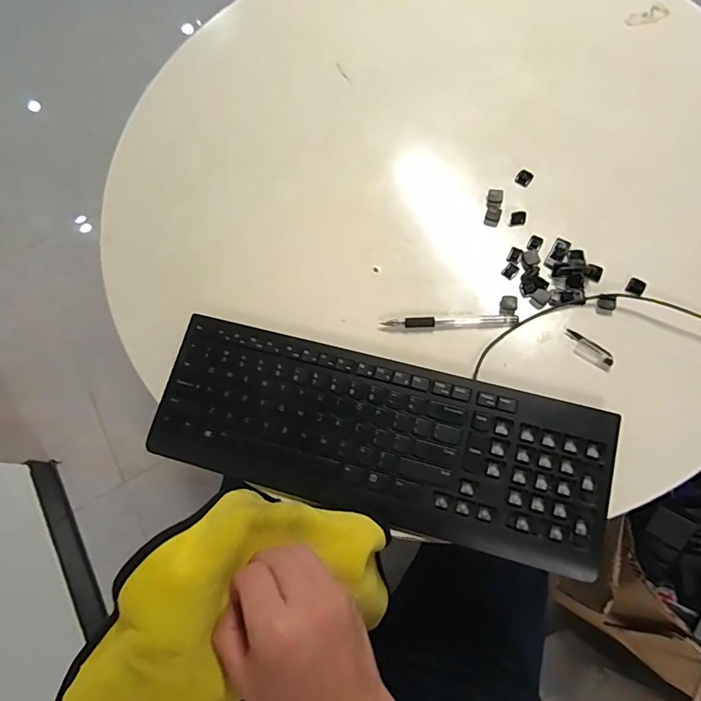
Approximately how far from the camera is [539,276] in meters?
0.488

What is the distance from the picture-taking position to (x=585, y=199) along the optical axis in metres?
0.522

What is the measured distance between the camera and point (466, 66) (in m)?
0.607

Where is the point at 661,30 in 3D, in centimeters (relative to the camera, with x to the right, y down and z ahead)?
(38.0, -39.0, 58.9)

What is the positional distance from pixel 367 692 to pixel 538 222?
451 millimetres

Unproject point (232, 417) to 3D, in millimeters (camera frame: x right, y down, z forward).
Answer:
(-114, 64, 463)

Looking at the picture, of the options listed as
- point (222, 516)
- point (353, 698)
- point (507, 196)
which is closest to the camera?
point (353, 698)

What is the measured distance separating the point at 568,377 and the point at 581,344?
0.035 m

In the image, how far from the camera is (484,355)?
47.3cm

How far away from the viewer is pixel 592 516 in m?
0.414

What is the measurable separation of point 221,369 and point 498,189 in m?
0.350

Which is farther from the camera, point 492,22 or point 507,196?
point 492,22

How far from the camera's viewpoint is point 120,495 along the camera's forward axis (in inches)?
47.71

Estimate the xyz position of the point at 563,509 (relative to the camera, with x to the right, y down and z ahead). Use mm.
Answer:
(185, 138, 419)

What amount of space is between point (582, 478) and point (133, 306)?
48.2cm

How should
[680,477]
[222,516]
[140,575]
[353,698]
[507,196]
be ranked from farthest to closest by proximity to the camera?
1. [507,196]
2. [680,477]
3. [222,516]
4. [140,575]
5. [353,698]

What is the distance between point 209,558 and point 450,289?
1.091 ft

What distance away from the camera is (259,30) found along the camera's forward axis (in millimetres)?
628

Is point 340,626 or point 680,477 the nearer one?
point 340,626

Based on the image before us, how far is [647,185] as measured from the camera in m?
0.530

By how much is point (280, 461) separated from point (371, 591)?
0.448 ft

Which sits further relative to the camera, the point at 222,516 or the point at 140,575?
the point at 222,516

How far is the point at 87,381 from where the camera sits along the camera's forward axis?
1.248 meters
